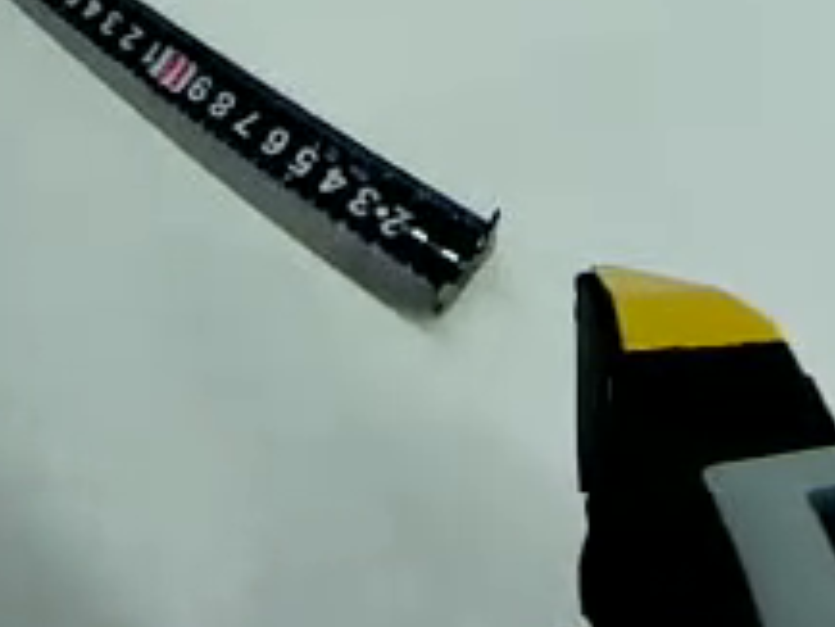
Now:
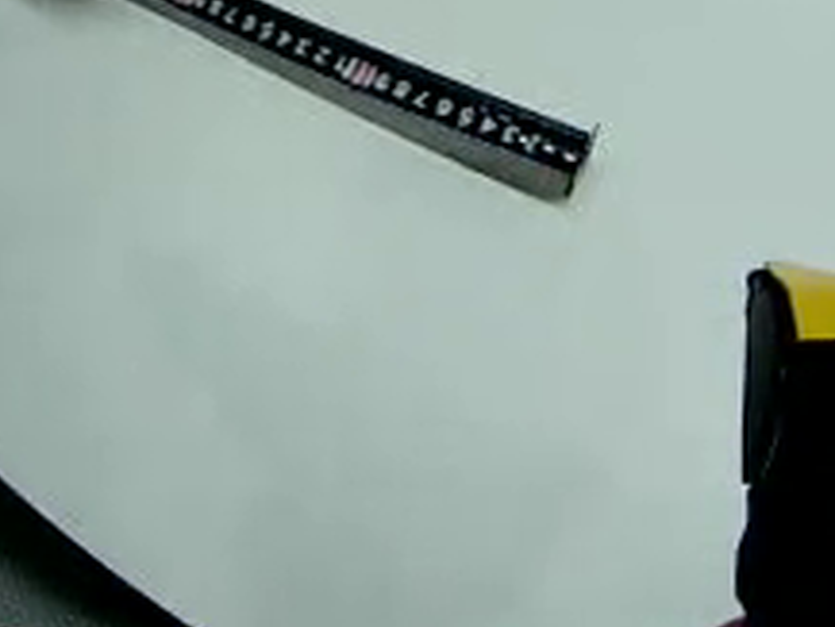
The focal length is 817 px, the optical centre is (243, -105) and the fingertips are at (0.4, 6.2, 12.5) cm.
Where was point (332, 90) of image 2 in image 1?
[134, 91]
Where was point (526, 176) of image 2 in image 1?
[377, 274]
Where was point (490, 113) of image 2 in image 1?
[340, 162]
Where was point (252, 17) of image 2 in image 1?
out of view
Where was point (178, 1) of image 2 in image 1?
out of view
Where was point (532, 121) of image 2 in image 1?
[401, 186]
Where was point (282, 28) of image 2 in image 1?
out of view
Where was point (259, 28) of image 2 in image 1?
out of view
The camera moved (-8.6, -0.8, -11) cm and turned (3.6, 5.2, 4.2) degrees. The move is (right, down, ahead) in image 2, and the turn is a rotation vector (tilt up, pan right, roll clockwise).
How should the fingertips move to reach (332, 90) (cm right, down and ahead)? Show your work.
Same point in image 1: (134, 91)
Lens distortion: small
Corrected for the turn = (134, 91) rotated by (-3.6, -5.2, -4.2) degrees = (72, 160)
Parallax in x = 72 − 332 = -260 px
Pixels from centre = 72 − 243 = -171 px
Depth = (focal length × move right − pixels from centre × move ahead) ÷ parallax = (817 × (-8.6) − (-171) × (-11)) ÷ (-260) = (-7026.2 − 1881) ÷ (-260) = -8907.2 ÷ (-260) = 34.3 cm
Right of the camera ≈ 3.9 cm
Down from the camera ≈ 8.4 cm
From the fingertips = (right, down, depth) − fingertips = (3.9, 8.4, 34.3) − (0.4, 6.2, 12.5) = (3.5, 2.2, 21.8) cm
Between the fingers? no
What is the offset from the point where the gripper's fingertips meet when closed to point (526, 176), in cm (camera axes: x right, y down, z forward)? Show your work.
Same point in image 1: (377, 274)
Lens distortion: too large to triangulate
Depth ≈ 29.0 cm
Right of the camera ≈ 11.0 cm
Down from the camera ≈ 10.9 cm
From the fingertips = (right, down, depth) − fingertips = (11.0, 10.9, 29.0) − (0.4, 6.2, 12.5) = (10.6, 4.7, 16.5) cm
Between the fingers? no
